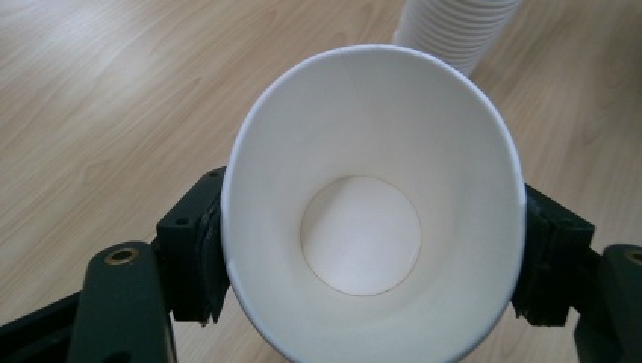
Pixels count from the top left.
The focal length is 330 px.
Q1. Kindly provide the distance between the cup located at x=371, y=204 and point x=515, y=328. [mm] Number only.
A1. 150

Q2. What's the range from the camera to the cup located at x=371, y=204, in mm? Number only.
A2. 130

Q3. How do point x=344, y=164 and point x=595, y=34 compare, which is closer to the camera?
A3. point x=344, y=164

